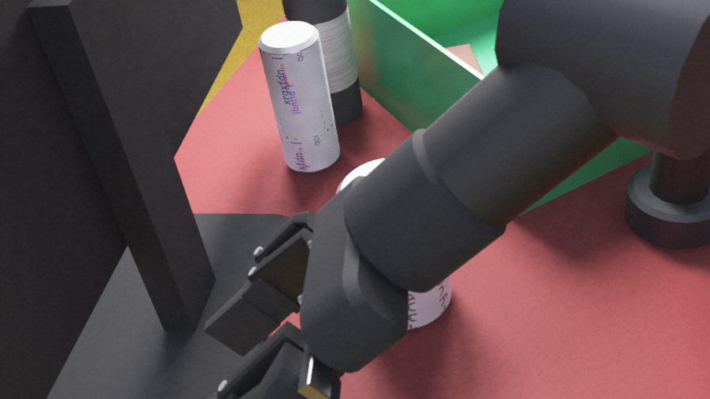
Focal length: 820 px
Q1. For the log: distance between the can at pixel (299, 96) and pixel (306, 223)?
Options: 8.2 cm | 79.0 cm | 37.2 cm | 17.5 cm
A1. 37.2 cm

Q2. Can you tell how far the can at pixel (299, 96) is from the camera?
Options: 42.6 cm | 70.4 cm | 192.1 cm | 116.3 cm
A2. 70.4 cm

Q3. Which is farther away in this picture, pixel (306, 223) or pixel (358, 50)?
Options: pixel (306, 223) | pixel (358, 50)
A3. pixel (358, 50)

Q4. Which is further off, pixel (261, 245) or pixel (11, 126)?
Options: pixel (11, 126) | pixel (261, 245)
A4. pixel (261, 245)

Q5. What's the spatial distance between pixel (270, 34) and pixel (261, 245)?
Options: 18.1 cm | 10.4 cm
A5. 18.1 cm

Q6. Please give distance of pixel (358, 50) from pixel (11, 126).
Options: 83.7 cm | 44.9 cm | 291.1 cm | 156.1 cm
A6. 44.9 cm

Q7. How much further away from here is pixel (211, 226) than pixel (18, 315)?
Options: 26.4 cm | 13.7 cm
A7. 26.4 cm

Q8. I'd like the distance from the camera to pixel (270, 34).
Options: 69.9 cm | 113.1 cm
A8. 69.9 cm

